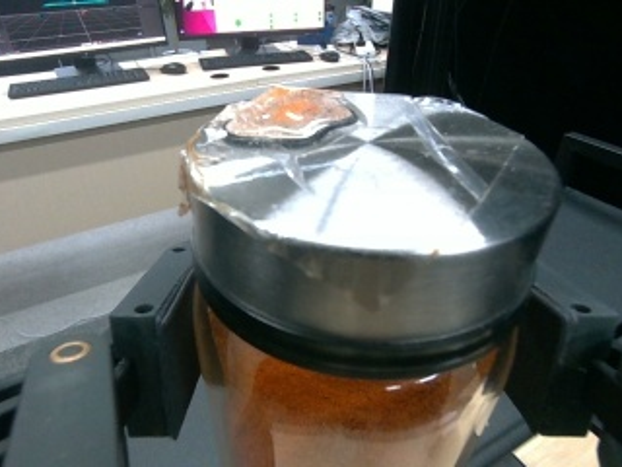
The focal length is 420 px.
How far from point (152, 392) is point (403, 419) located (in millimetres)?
44

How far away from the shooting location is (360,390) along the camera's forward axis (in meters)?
0.06

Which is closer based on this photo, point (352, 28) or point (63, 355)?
point (63, 355)

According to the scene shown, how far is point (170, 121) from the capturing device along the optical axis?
1388mm

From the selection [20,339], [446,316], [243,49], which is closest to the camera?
[446,316]

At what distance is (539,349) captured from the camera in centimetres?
7.9

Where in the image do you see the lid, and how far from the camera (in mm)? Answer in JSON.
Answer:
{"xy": [368, 205], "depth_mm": 58}

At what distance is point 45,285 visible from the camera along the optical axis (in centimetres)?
176.6

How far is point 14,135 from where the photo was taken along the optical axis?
1.22 metres

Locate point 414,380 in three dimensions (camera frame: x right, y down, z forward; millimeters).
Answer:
(15, 22, 63)

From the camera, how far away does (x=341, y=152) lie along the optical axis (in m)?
0.07

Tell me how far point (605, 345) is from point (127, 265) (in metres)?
2.00

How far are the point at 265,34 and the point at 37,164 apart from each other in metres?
1.05

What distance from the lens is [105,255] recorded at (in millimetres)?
1930

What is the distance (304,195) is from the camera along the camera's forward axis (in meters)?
0.06

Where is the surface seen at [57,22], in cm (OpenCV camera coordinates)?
(-99.7, -82.9, 163.3)

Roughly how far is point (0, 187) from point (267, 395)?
5.096ft

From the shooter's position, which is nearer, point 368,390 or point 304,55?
point 368,390
